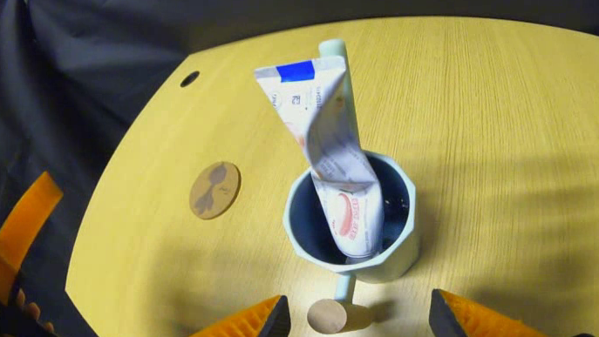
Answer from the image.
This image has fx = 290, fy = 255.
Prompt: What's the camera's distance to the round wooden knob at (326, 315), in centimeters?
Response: The estimated depth of the round wooden knob at (326, 315) from the camera is 13.1 centimeters.

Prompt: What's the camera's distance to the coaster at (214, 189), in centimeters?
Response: The estimated depth of the coaster at (214, 189) from the camera is 36.1 centimeters.

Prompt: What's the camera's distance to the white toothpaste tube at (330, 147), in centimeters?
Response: The estimated depth of the white toothpaste tube at (330, 147) from the camera is 14.2 centimeters.

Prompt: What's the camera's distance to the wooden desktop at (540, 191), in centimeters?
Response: The estimated depth of the wooden desktop at (540, 191) from the camera is 18.7 centimeters.

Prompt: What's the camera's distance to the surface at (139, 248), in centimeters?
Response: The estimated depth of the surface at (139, 248) from the camera is 37.9 centimeters.

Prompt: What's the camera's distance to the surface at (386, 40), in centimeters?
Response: The estimated depth of the surface at (386, 40) from the camera is 39.6 centimeters.

